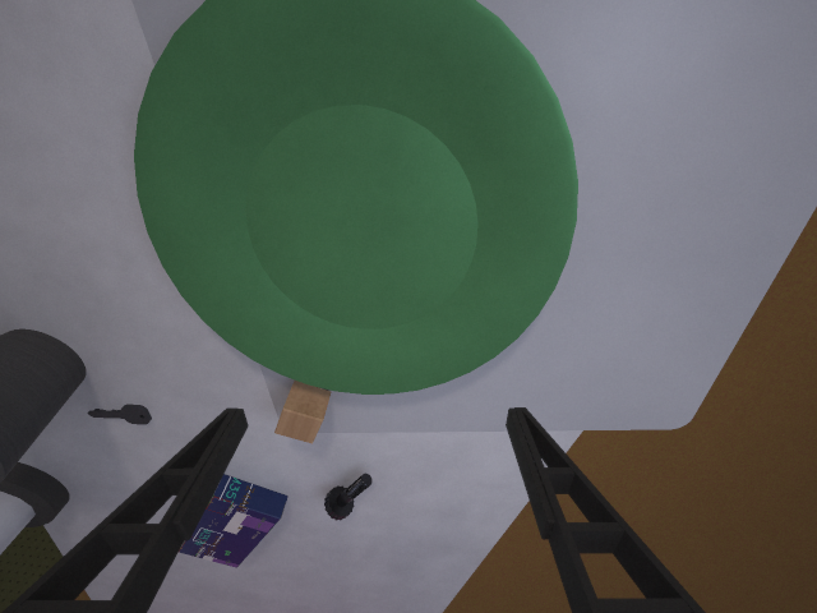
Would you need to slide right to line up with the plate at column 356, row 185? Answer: no
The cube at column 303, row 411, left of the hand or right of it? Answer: left
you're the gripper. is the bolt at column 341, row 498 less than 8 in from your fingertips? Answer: no
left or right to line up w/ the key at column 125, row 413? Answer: left
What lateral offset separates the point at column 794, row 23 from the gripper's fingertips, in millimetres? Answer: 179 mm right
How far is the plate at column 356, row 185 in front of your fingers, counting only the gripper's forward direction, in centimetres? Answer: 12.1 cm
